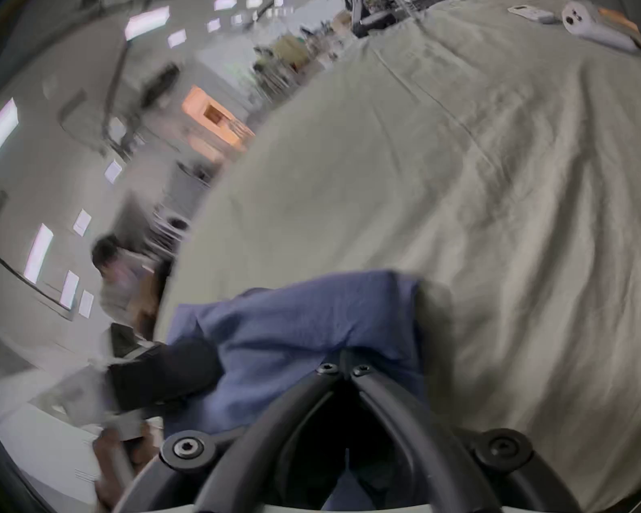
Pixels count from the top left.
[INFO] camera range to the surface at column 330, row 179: 0.28 m
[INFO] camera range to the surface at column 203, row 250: 0.70 m
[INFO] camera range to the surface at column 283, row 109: 0.71 m
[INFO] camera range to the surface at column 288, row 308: 0.13 m
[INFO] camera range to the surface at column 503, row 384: 0.08 m
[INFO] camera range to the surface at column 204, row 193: 2.71 m
